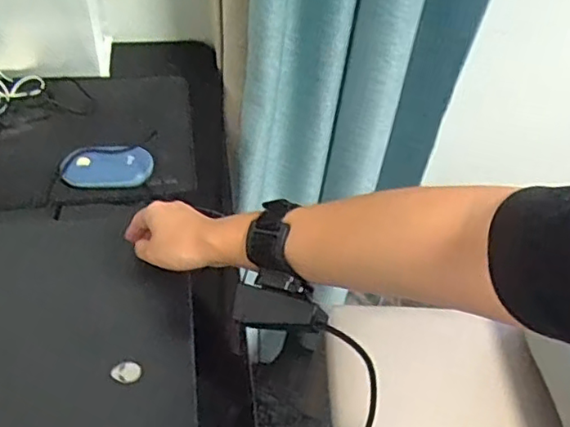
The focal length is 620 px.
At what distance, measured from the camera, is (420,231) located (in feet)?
1.284

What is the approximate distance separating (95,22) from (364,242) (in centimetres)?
58.1

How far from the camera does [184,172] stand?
0.759 metres

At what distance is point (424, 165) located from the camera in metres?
1.106

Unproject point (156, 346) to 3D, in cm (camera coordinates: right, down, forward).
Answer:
(-13.0, 13.5, 62.5)

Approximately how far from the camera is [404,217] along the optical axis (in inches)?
15.58

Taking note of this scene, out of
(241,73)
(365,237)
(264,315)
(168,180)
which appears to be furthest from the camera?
(241,73)

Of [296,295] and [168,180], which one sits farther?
[168,180]

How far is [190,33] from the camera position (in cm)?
95.4

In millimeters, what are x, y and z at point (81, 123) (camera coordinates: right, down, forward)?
(-262, -116, 792)

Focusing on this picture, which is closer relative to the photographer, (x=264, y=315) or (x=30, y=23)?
(x=264, y=315)

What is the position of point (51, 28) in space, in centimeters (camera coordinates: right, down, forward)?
(-31.0, -24.7, 81.9)

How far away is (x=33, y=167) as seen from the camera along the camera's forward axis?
2.431ft

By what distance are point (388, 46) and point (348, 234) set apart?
434 mm

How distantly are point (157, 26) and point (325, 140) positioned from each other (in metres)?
0.314

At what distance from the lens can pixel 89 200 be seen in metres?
0.709

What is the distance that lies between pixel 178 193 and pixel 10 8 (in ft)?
1.097

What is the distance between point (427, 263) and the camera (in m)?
0.394

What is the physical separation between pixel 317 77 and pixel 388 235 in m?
0.485

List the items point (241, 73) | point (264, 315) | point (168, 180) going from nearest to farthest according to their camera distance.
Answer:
point (264, 315) → point (168, 180) → point (241, 73)

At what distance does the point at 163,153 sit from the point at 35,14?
261 mm

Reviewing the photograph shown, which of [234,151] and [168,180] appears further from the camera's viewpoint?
[234,151]

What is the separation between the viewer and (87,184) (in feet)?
2.348
